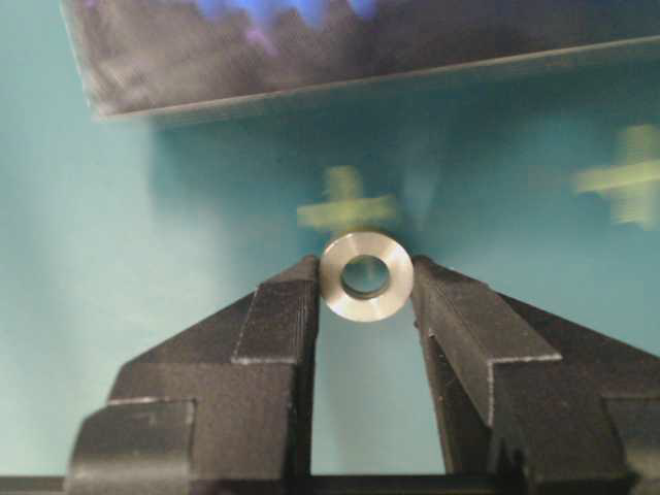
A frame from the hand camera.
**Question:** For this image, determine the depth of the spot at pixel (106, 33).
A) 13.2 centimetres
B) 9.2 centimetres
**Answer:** A) 13.2 centimetres

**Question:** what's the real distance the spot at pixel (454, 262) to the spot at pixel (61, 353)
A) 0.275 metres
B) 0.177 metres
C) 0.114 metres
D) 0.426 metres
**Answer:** C) 0.114 metres

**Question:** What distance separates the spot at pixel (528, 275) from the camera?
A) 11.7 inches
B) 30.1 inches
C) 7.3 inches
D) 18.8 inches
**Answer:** C) 7.3 inches

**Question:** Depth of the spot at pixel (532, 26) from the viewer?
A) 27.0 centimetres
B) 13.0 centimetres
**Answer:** B) 13.0 centimetres

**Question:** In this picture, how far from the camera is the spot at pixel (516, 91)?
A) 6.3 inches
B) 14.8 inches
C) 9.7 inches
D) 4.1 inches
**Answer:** A) 6.3 inches

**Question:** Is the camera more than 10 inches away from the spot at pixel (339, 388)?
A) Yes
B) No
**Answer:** B) No

